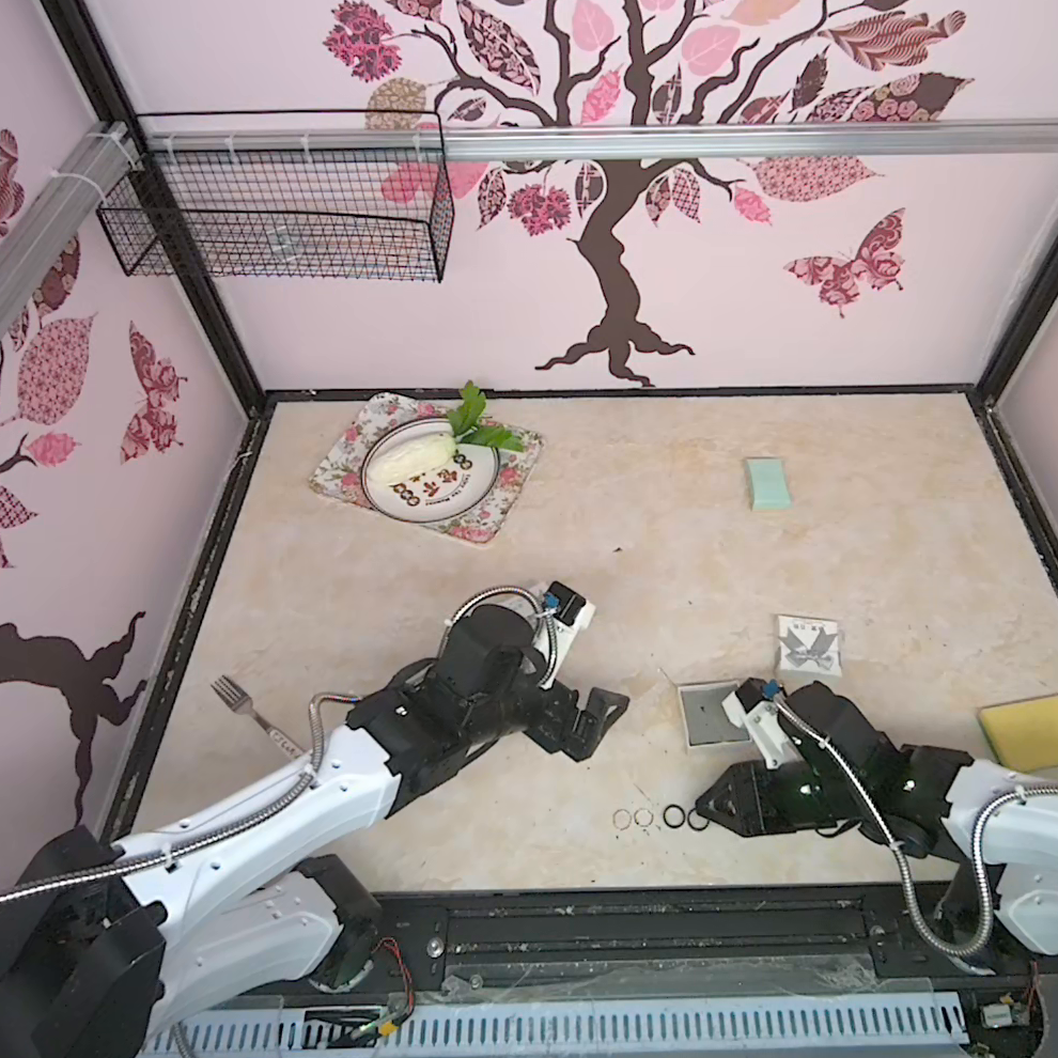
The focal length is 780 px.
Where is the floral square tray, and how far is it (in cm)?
(402, 457), 108.2 cm
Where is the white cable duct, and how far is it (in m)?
(651, 1026), 0.713 m
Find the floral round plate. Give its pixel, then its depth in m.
(416, 470), 1.096 m
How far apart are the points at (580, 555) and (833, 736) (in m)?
0.462
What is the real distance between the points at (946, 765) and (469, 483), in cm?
70.6
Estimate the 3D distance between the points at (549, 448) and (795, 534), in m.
0.375
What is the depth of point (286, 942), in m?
0.581
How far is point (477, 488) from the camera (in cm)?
109.4
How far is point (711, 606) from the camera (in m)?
0.988
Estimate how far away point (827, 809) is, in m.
0.708
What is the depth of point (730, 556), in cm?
104.7
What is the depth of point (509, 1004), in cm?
71.9
